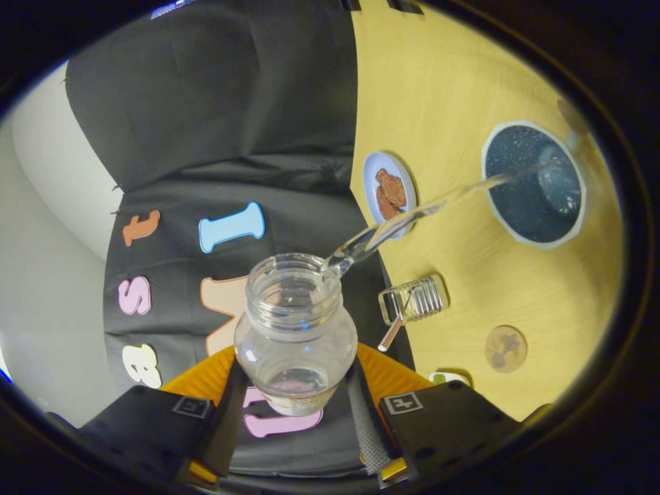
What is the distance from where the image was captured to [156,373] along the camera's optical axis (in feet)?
1.809

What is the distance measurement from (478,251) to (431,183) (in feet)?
0.476

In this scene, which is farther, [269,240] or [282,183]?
[282,183]

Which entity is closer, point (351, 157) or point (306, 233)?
point (306, 233)

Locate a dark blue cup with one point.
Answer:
[524,200]

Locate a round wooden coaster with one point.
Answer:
(505, 348)

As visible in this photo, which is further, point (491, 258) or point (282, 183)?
point (282, 183)

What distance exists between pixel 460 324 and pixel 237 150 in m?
1.035

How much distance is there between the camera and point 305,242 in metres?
0.758

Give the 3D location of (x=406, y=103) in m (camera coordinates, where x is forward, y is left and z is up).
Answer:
(0.301, -0.145, 0.289)

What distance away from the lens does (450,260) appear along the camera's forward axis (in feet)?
1.039

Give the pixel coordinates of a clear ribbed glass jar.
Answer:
(414, 300)

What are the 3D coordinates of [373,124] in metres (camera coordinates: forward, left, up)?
(0.440, -0.110, 0.324)

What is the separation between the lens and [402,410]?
0.058 m

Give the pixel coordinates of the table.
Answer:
(445, 89)

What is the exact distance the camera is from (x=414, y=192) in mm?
361

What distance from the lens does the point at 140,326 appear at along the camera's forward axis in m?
0.635

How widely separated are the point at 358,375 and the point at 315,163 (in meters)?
0.920

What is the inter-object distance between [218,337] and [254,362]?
2.211 feet

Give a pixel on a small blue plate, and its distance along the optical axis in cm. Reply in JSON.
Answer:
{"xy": [372, 168], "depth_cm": 48.5}

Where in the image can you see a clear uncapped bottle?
[294,324]

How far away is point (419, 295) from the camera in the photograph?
13.16 inches

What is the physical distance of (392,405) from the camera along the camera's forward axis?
0.204 ft
